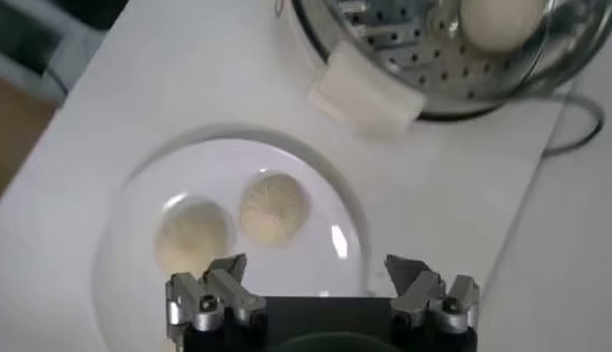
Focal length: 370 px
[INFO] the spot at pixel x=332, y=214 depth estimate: 43.5 centimeters
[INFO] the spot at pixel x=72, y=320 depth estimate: 39.1 centimeters
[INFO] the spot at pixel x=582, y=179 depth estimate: 51.3 centimeters
